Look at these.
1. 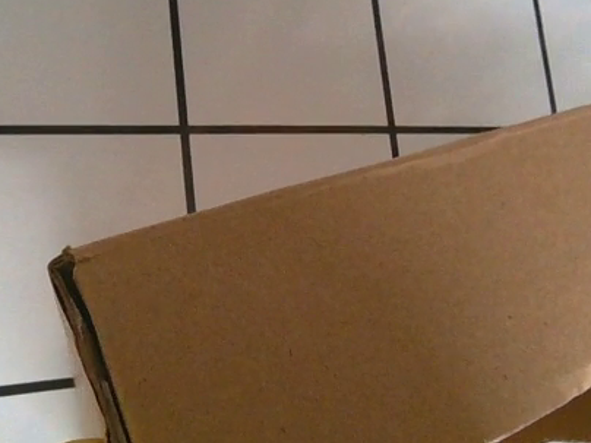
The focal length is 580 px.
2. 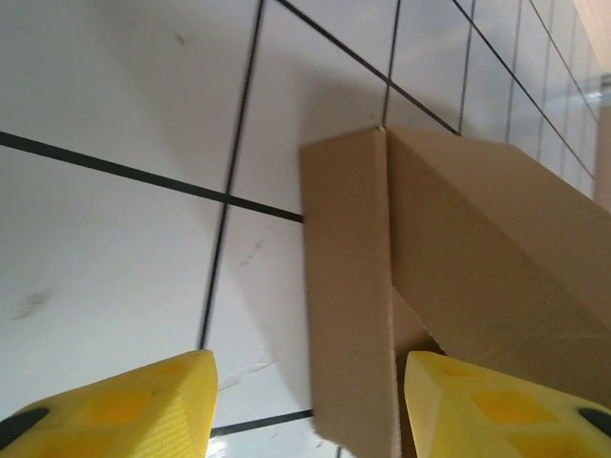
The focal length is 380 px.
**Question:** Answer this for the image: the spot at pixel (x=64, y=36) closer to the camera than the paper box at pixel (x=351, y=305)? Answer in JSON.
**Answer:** {"answer": true}

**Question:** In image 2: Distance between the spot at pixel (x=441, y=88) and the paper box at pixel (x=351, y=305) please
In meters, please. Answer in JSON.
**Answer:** {"answer_m": 0.199}

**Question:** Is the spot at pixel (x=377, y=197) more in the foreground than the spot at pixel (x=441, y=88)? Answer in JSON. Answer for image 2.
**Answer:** {"answer": true}

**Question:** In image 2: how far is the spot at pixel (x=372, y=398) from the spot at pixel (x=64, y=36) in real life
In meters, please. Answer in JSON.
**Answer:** {"answer_m": 0.184}

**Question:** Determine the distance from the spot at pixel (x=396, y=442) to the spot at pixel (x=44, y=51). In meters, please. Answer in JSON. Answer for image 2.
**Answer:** {"answer_m": 0.198}

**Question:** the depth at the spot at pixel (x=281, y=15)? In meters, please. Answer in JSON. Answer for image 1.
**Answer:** {"answer_m": 0.275}

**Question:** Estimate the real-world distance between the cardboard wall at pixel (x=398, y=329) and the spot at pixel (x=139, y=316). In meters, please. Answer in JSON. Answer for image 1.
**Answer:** {"answer_m": 0.039}

